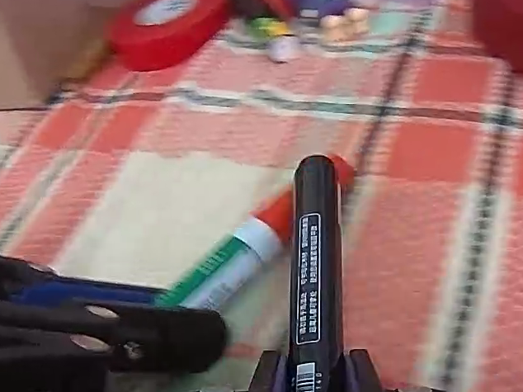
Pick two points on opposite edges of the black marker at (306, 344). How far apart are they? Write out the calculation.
Real size ~ 1.2 cm
Edge pixels: (288, 345), (342, 344)
Apparent size = sqrt((342 - 288)**2 + (345 - 344)**2) = 54 px
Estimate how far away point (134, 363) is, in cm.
14.3
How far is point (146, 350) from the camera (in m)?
0.15
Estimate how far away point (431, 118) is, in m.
0.25
